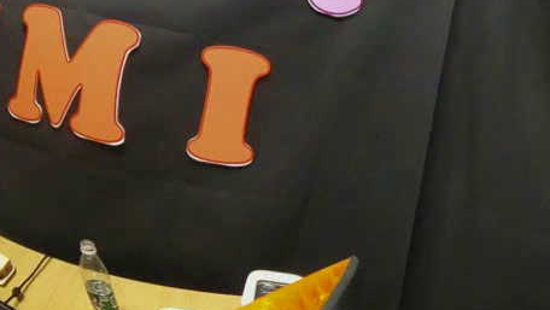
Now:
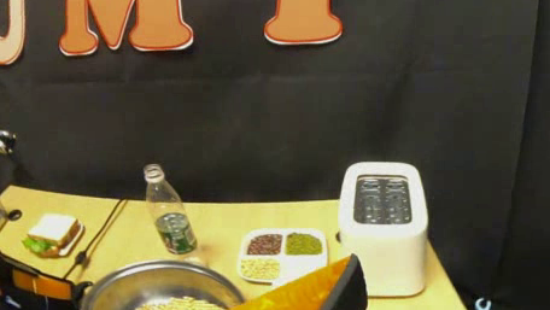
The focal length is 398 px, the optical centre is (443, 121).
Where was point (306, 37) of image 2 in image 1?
[222, 159]
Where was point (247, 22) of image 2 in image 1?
[173, 135]
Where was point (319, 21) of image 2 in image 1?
[234, 146]
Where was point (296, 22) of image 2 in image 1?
[214, 144]
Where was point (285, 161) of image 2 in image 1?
[192, 261]
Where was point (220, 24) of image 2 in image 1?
[149, 132]
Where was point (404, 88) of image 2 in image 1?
[301, 214]
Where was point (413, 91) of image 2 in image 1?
[308, 216]
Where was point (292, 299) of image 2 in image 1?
on the gripper
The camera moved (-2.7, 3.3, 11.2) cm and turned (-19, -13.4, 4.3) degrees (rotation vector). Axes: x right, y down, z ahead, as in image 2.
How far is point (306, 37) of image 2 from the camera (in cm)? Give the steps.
Match in image 1: (222, 159)
Lens distortion: too large to triangulate
Estimated depth ≈ 67.3 cm
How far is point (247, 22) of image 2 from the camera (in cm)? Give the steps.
Match in image 1: (173, 135)
Lens distortion: too large to triangulate
Estimated depth ≈ 62.4 cm
